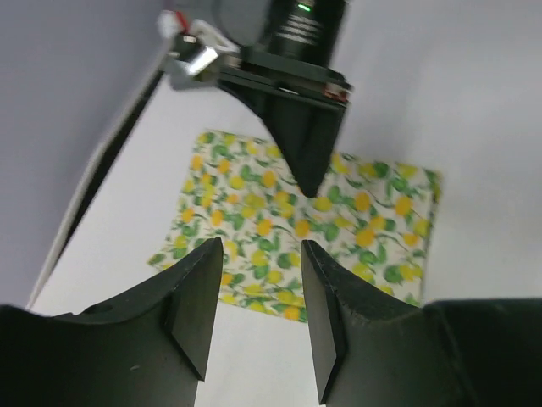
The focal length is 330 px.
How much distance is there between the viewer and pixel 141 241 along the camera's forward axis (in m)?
0.52

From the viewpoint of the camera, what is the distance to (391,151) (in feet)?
1.31

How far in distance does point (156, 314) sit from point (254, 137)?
437 mm

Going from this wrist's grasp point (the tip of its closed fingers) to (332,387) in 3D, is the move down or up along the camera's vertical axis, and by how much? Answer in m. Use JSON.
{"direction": "down", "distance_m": 0.029}

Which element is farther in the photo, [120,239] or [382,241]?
[120,239]

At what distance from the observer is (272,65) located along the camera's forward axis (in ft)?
0.78

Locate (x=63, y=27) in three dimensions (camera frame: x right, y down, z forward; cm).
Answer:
(-34.4, -29.5, 53.6)

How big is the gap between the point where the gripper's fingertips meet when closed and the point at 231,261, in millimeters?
300

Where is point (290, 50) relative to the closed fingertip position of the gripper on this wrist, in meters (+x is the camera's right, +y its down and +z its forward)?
(0.019, -0.132, 0.093)

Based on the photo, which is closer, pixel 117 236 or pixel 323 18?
pixel 323 18

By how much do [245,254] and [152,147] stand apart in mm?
280

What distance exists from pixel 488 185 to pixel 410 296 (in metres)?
0.14

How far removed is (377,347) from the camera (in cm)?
4.9

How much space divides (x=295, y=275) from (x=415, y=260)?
0.14m

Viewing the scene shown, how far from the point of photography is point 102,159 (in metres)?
0.67

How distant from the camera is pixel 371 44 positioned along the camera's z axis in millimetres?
459

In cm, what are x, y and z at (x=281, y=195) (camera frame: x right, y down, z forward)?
(1.1, -1.7, 44.0)

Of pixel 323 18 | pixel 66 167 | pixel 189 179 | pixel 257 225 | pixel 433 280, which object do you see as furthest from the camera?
pixel 66 167

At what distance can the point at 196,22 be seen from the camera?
0.28 meters

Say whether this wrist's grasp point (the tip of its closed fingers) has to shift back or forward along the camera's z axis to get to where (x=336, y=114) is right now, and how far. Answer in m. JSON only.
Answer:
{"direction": "forward", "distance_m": 0.095}

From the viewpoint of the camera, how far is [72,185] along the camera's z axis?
641 millimetres

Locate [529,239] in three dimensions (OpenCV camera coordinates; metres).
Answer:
(0.247, 0.030, 0.316)

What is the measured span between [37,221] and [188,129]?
335mm

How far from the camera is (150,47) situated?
67.8cm

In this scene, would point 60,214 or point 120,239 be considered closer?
point 120,239

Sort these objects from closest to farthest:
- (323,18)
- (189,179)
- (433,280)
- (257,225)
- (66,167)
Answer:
(323,18)
(433,280)
(257,225)
(189,179)
(66,167)

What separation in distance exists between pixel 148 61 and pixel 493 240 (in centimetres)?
68.7
